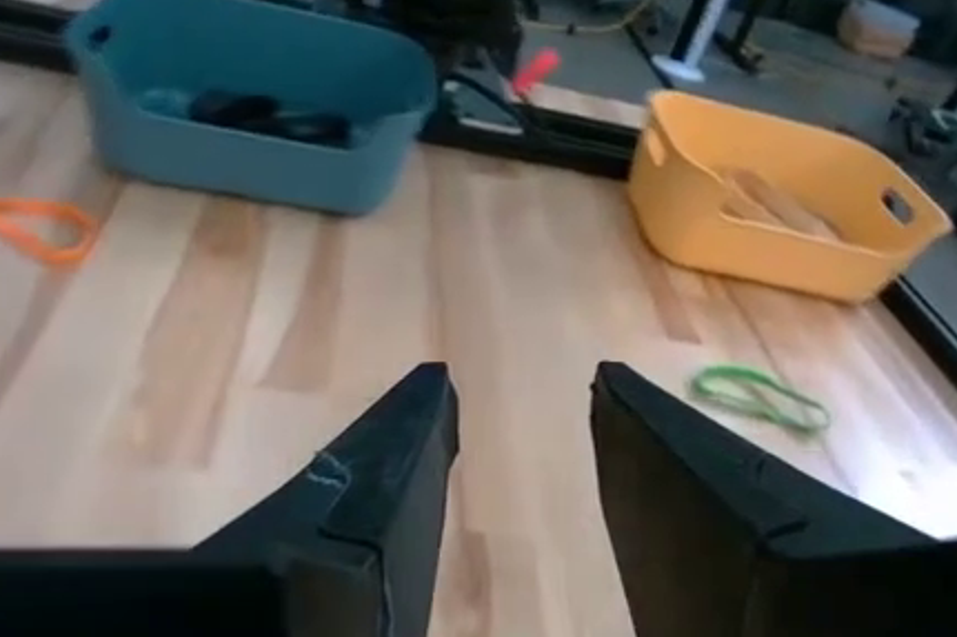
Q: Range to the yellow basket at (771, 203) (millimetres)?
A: About 579 millimetres
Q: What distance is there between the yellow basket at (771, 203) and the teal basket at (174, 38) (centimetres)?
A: About 47 centimetres
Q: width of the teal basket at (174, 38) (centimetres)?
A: About 19 centimetres
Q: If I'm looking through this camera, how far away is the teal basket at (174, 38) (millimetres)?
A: About 492 millimetres
